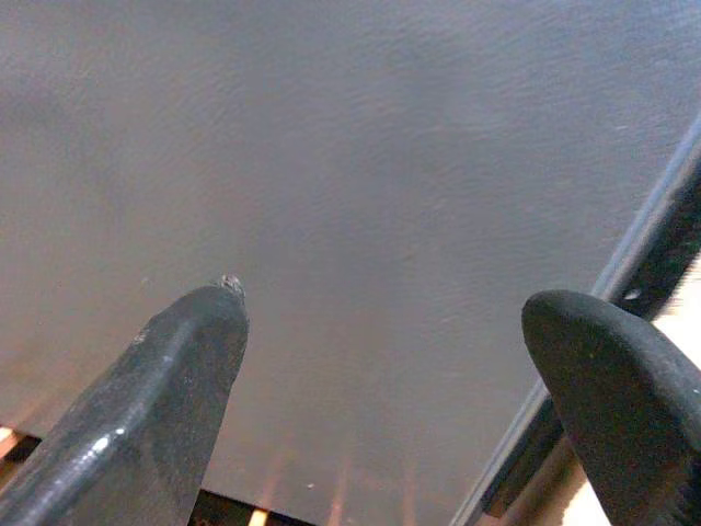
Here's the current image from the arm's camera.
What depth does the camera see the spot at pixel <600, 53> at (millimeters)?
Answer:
178 millimeters from the camera.
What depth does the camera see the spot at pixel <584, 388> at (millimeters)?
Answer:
80 millimeters from the camera.
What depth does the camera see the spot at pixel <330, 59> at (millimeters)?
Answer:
203 millimeters from the camera.
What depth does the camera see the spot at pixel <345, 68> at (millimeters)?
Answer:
204 millimeters from the camera.
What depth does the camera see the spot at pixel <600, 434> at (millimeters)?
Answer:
76 millimeters from the camera.
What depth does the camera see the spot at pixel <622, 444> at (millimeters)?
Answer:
71 millimeters from the camera.
